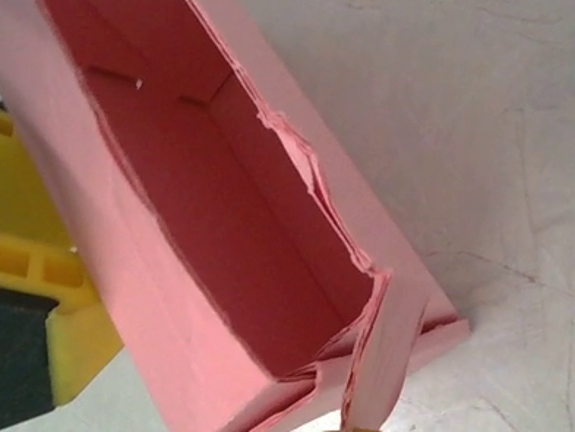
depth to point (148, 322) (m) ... 0.132
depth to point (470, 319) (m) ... 0.196
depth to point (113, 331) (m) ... 0.157
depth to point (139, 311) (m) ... 0.134
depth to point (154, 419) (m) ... 0.272
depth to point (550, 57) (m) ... 0.190
